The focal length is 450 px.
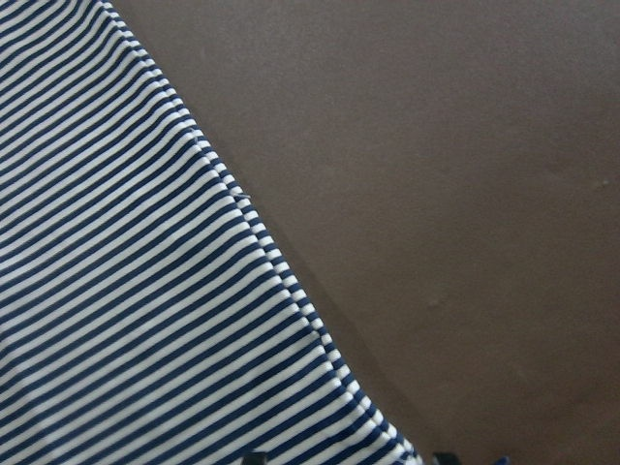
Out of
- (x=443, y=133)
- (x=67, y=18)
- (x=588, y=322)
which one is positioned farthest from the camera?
(x=67, y=18)

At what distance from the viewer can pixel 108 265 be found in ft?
0.617

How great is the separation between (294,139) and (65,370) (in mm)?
133

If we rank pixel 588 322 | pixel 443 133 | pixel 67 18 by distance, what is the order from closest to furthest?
1. pixel 588 322
2. pixel 443 133
3. pixel 67 18

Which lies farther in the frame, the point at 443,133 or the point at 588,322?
the point at 443,133

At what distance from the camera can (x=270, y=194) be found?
0.186m

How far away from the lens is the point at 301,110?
191mm

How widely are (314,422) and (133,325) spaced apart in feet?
0.267

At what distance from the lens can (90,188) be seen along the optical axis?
19.8 cm

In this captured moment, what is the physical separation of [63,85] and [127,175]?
59 millimetres

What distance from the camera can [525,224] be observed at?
0.167 meters

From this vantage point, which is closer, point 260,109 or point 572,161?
point 572,161

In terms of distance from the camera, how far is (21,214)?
0.200m

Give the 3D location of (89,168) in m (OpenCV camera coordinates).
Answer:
(-0.099, -0.028, 0.200)

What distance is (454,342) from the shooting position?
0.537 ft

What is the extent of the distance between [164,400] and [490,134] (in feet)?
0.535

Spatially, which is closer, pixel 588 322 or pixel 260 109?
pixel 588 322

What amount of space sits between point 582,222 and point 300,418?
0.125 m

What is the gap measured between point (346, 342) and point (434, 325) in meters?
0.033

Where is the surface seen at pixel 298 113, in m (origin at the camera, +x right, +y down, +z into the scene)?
(-0.005, -0.050, 0.191)

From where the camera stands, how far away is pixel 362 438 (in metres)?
0.158

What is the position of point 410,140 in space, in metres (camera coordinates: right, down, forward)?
(0.040, -0.036, 0.180)

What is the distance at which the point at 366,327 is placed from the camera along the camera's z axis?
0.557ft
